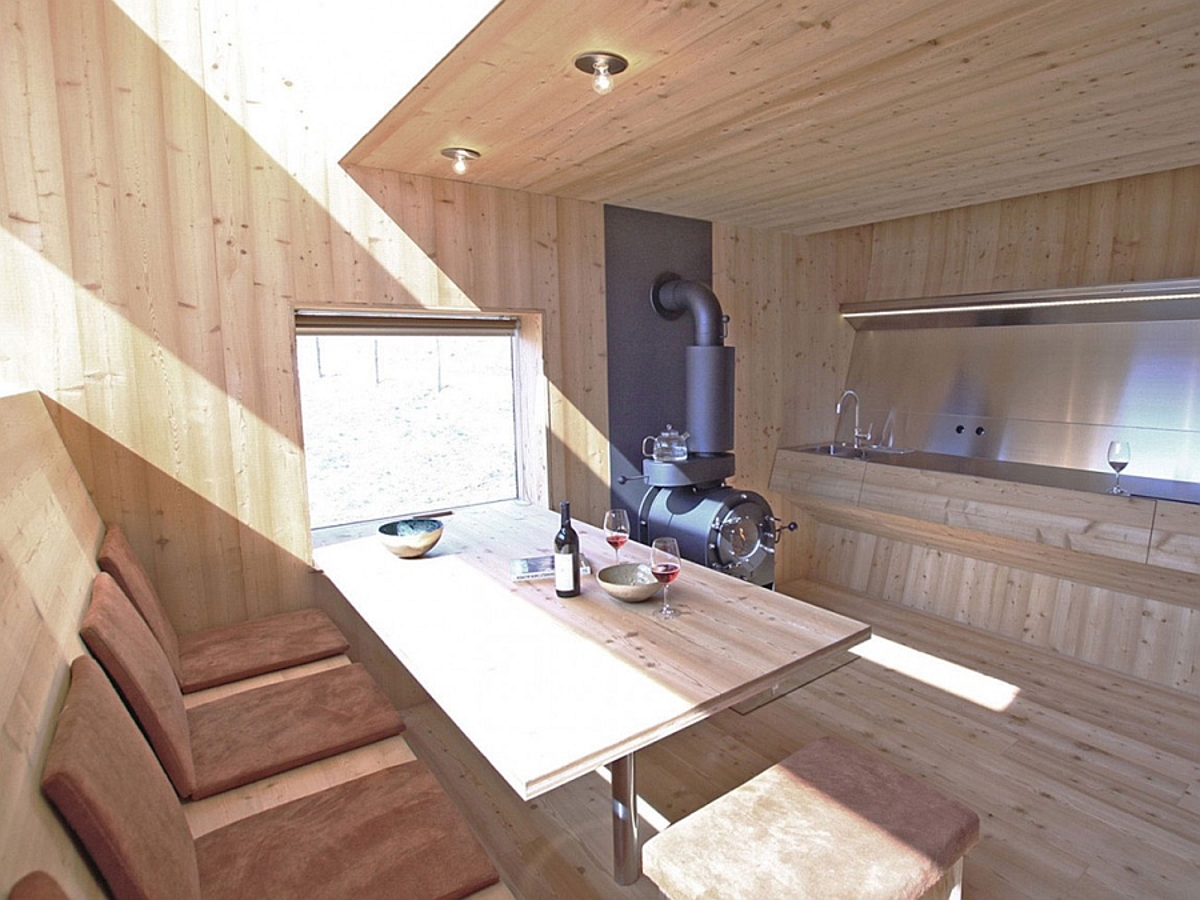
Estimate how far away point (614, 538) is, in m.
2.135
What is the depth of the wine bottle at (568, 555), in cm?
200.0
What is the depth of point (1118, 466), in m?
3.027
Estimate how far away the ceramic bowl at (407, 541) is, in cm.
242.2
